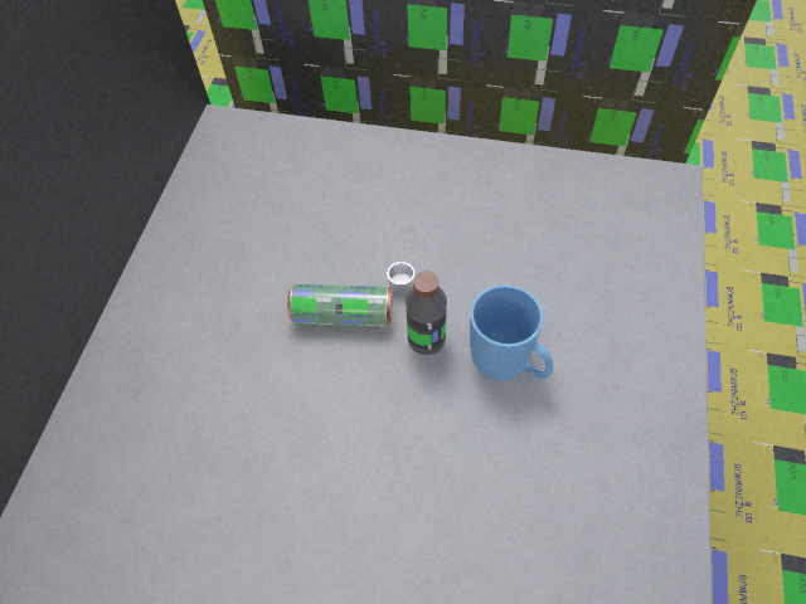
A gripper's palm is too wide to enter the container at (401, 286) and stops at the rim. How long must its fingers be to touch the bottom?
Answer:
0.9 in
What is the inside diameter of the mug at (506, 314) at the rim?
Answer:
3.1 in
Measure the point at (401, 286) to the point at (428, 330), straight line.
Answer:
4.2 in
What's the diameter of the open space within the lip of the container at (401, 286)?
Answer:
1.3 in
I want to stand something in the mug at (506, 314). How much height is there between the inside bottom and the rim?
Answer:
3.7 in
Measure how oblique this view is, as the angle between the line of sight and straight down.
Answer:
32°
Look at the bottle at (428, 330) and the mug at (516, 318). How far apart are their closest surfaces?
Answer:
1.2 in
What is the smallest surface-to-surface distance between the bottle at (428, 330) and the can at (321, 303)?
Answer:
0.9 in
